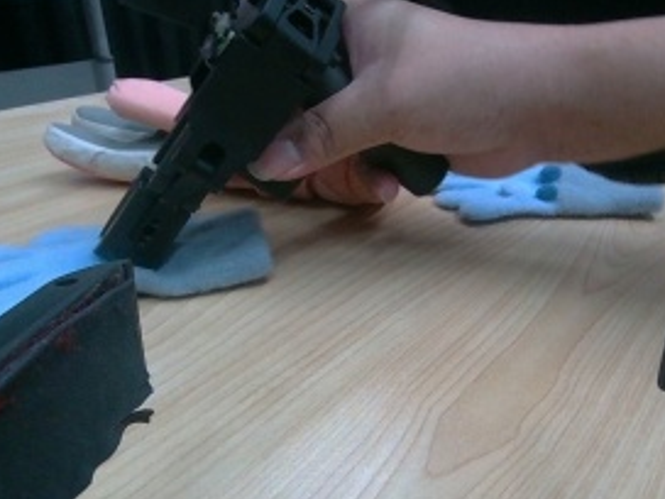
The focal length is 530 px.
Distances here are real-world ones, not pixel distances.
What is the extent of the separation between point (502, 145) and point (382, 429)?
12.2 cm

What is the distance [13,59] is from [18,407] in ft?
5.932

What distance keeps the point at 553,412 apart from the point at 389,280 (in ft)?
0.303

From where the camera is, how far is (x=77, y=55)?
1.564 meters

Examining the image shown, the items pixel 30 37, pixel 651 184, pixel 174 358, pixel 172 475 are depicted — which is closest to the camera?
pixel 172 475

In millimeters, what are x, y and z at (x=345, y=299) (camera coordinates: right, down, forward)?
(6, 22, 227)

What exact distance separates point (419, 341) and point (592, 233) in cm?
13.9

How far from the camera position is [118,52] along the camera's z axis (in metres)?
1.588

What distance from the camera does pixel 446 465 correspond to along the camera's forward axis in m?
0.153

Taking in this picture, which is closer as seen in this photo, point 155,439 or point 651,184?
point 155,439

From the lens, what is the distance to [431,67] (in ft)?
0.645

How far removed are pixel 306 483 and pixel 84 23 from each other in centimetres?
168.3

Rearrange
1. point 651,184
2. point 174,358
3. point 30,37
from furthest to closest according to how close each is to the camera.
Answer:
point 30,37 > point 651,184 > point 174,358

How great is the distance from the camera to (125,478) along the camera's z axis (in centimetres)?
15.0

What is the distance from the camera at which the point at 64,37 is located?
5.045ft

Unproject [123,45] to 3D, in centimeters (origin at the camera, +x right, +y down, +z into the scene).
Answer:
(-61.2, -59.9, 159.3)

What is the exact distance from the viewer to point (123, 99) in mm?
307

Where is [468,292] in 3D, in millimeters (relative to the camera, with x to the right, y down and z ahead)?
(60, 19, 233)

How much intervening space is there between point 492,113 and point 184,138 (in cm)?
11.5

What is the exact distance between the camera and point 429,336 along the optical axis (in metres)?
0.206

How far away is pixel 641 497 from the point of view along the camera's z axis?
144 mm

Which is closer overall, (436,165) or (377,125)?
(377,125)
